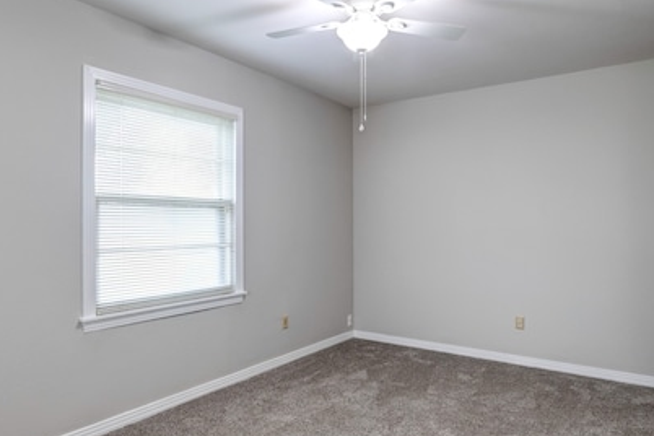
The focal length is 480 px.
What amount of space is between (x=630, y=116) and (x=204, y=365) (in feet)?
12.6

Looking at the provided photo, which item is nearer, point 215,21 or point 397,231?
point 215,21

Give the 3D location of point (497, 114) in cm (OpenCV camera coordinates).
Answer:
(156, -94, 446)

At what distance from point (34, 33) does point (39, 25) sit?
6cm

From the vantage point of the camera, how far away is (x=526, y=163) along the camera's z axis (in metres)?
4.33

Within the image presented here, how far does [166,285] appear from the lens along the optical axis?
3.30m

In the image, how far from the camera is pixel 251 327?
393 centimetres

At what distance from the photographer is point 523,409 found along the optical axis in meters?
3.24

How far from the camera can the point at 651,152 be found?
12.5 feet

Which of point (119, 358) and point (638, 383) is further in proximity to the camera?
point (638, 383)

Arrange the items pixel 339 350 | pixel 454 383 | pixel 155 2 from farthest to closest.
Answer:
pixel 339 350 > pixel 454 383 > pixel 155 2

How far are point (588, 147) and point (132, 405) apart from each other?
401 cm

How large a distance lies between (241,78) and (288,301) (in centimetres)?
198

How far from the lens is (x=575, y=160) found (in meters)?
4.12

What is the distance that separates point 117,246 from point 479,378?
115 inches

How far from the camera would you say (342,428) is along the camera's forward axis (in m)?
2.92

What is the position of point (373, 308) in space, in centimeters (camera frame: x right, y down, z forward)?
(49, 98, 514)

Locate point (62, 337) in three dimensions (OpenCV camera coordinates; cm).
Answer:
(-151, 68, 267)

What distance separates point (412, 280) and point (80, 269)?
317 cm

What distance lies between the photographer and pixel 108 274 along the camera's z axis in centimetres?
294

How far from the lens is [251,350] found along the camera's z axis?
155 inches

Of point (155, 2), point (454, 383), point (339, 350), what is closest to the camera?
point (155, 2)

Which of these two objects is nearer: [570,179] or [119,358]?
[119,358]
